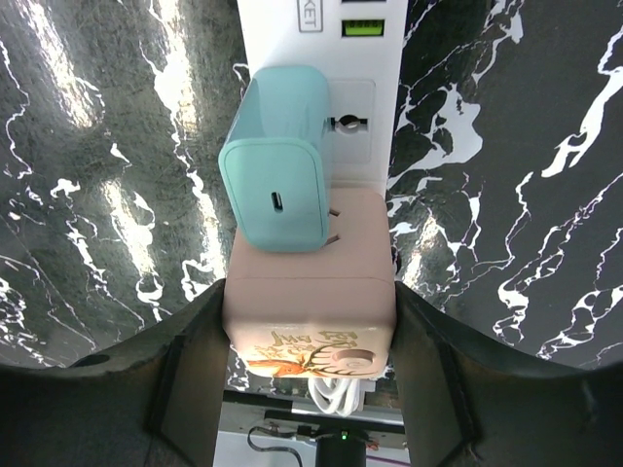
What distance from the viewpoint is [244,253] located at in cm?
12.5

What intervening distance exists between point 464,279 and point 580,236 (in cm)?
6.7

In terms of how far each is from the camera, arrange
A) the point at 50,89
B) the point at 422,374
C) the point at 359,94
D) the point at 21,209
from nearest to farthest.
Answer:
1. the point at 422,374
2. the point at 359,94
3. the point at 50,89
4. the point at 21,209

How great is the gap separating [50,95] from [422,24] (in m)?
0.163

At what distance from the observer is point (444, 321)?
4.26 inches

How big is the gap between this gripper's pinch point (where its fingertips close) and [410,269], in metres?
0.111

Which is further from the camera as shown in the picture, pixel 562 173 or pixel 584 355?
pixel 562 173

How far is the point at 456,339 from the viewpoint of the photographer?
97mm

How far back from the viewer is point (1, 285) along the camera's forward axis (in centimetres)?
30.0

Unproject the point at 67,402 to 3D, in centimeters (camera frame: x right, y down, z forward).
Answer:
(-4.2, 2.8, 6.4)

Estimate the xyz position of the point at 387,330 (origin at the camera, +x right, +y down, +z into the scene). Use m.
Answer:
(0.022, 0.028, 0.116)

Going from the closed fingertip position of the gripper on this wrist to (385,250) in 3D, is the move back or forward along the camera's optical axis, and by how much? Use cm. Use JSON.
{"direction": "back", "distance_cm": 2.1}

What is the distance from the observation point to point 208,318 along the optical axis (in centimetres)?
11.2

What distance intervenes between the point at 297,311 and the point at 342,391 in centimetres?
19.7

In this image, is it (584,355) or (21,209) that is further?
(21,209)

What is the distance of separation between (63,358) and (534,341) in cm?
9.9

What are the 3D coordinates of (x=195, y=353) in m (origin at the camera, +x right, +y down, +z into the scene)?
(-0.032, 0.031, 0.102)

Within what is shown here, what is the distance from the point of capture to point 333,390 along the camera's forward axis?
291 millimetres

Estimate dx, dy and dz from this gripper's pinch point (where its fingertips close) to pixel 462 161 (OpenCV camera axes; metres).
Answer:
(0.071, -0.055, 0.029)

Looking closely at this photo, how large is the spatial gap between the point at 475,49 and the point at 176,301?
0.141 m

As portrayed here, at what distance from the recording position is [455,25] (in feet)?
0.444

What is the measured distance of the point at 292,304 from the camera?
0.115m

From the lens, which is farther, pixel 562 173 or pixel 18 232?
pixel 18 232

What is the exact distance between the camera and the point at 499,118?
16.0cm

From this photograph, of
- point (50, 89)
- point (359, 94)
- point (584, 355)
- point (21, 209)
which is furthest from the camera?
point (21, 209)

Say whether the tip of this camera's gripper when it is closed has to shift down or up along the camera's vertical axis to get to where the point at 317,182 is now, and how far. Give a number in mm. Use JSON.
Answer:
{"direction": "up", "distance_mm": 34}

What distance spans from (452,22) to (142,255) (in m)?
0.221
